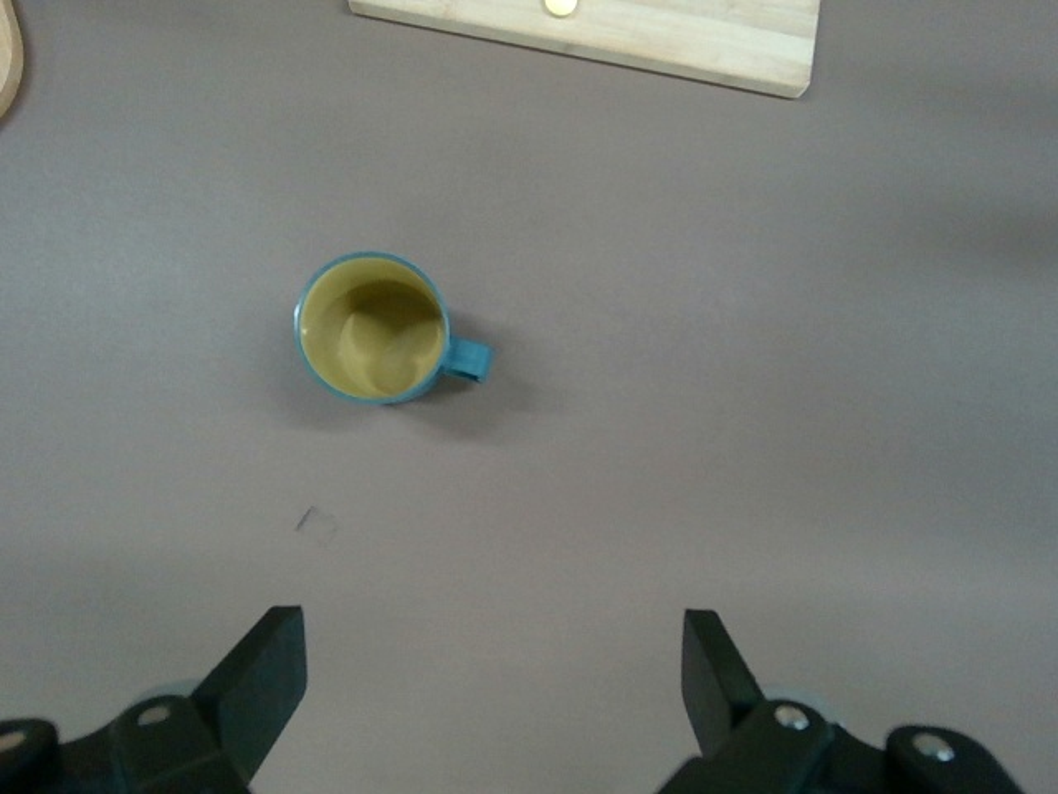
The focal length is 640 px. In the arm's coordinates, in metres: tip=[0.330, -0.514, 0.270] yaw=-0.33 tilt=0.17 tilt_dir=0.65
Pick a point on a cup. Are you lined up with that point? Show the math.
Cup: at (372, 330)
Where the gripper would land: (482, 516)
Offset right in the picture ≈ -0.073 m
Offset up in the picture ≈ 0.128 m
Picture right, in the arm's axes = (cos(yaw), sin(yaw)) = (cos(-0.33), sin(-0.33)) = (0.946, -0.324)
Picture up, in the arm's axes = (-sin(yaw), cos(yaw)) = (0.324, 0.946)
Move = offset right × picture right + offset up × picture up = -0.073 × (0.946, -0.324) + 0.128 × (0.324, 0.946) = (-0.028, 0.145) m
Target = tip + move = (0.330, -0.514) + (-0.028, 0.145) = (0.302, -0.369) m
Length of the move = √((-0.028)² + 0.145²) = 0.148 m
Lined up (within 0.02 m)? 0.148 ≥ 0.02, so no
